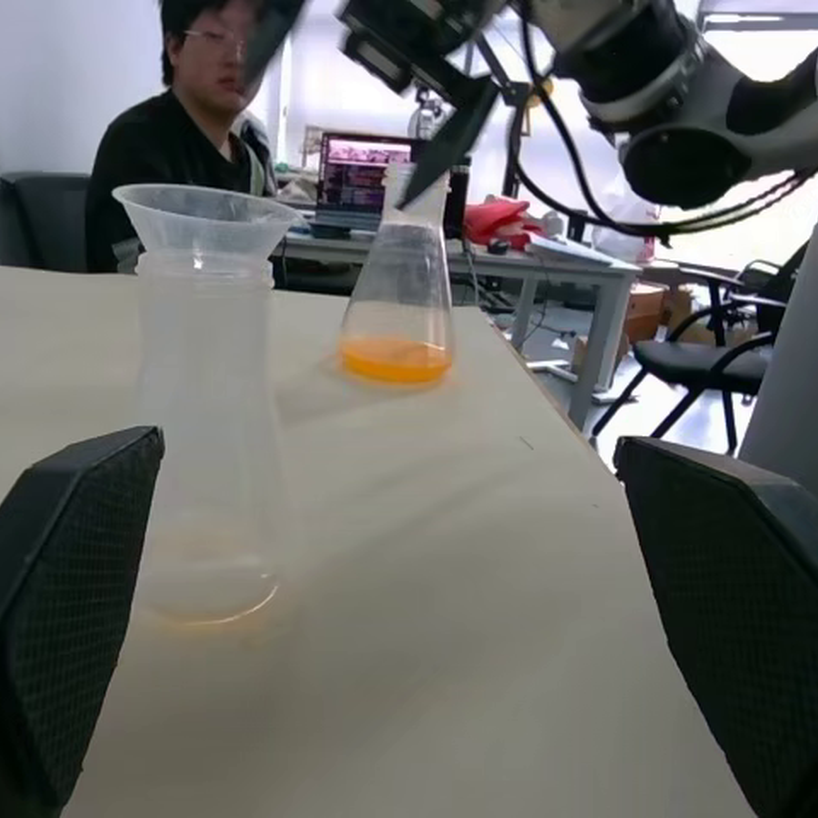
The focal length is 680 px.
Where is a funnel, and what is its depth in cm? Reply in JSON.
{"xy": [174, 217], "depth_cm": 18.7}
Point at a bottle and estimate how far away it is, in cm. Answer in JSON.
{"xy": [397, 324], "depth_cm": 50.3}
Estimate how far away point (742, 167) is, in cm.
37.4
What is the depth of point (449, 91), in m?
0.35
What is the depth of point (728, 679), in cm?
7.3
